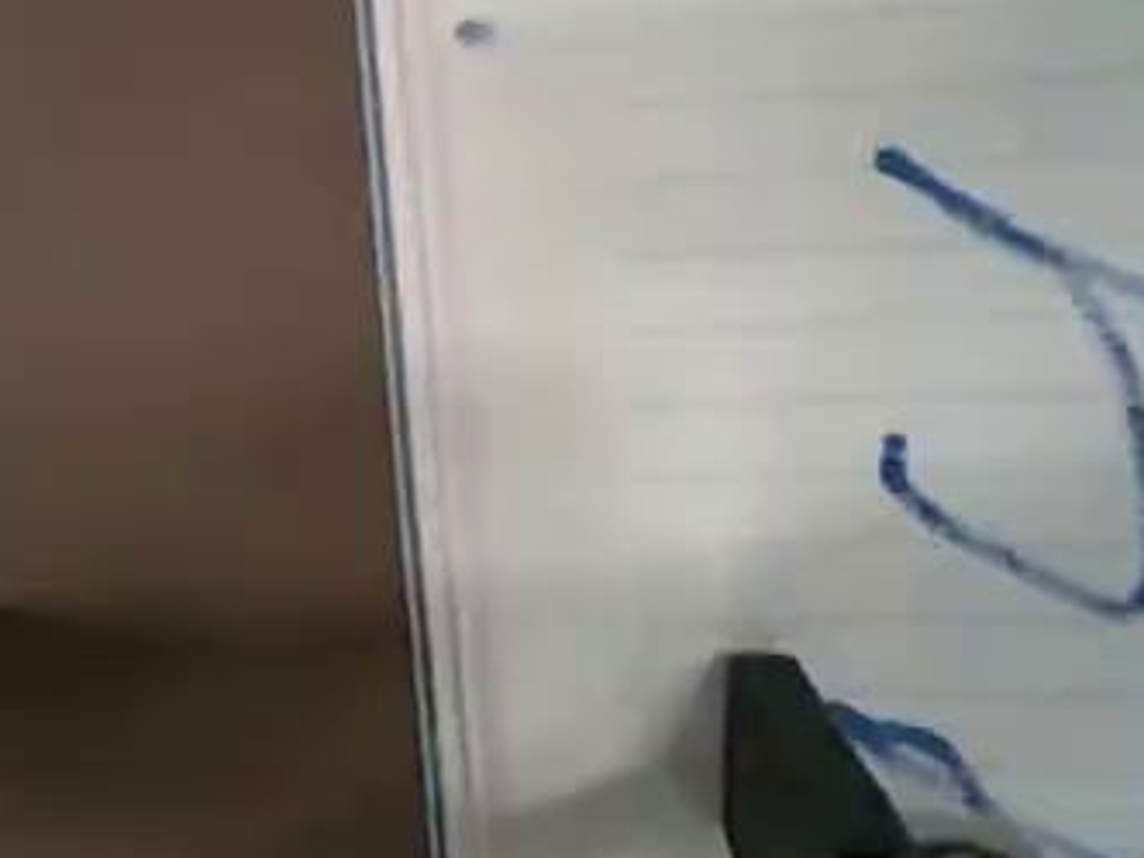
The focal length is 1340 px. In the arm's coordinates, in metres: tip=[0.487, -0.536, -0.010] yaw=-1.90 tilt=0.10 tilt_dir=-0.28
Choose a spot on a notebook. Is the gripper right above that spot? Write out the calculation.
Notebook: pixel (942, 49)
Where the gripper would land: (345, 666)
Error right in the image ≈ 0.062 m
Error up in the image ≈ 0.069 m
Image right, in the arm's axes = (cos(yaw), sin(yaw)) = (cos(-1.90), sin(-1.90)) = (-0.323, -0.946)
Image up, in the arm's axes = (-sin(yaw), cos(yaw)) = (0.946, -0.323)
Move = error right · image right + error up · image up = 0.062 · (-0.323, -0.946) + 0.069 · (0.946, -0.323) = (0.045, -0.081) m
Target = tip + move = (0.487, -0.536) + (0.045, -0.081) = (0.532, -0.617) m
Distance to move = √(0.045² + (-0.081)²) = 0.093 m
Lined up (within 0.02 m)? 0.093 ≥ 0.02, so no
